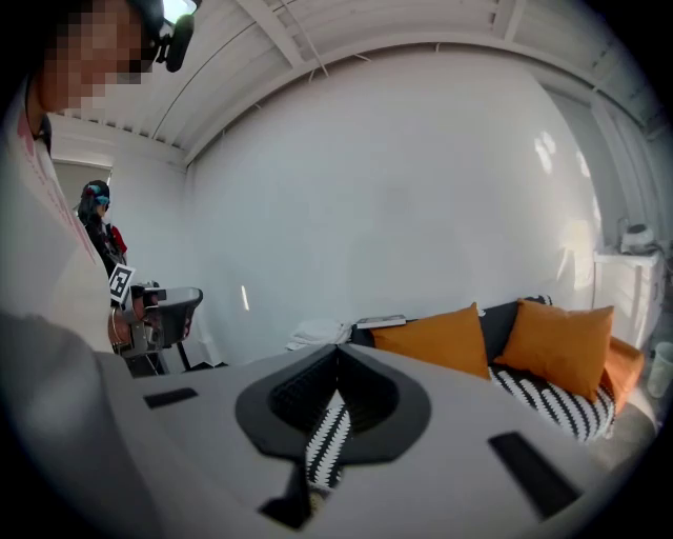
The book seen at <380, 321> closer than pixel <355, 214>? Reply YES or NO. Answer: YES
I want to know how far pixel <329, 302> is from the camera. Give it in inches. Round it. Number only. Answer: 36
How far apart, point to point, are pixel <355, 288> and the book seen at <380, 321> in inches? Round it. Number only. Answer: 9
Pixel <355, 288> further away than pixel <210, 357>? Reply YES or NO. Answer: NO
Tell me how far into the scene pixel <279, 337> sits, measured from the camera. Give it in inches. Round it. Number only. Answer: 42
Is pixel <472, 216> less than 40 inches away from where the picture was taken? Reply YES or NO. Answer: YES
Find the distance between pixel <430, 354> and the camera. Give it in inches. Round it. Number only. Answer: 21
I'd like to know the distance between pixel <329, 302> and pixel <472, 216>. Give it in inches. Round it. Number only. Answer: 35
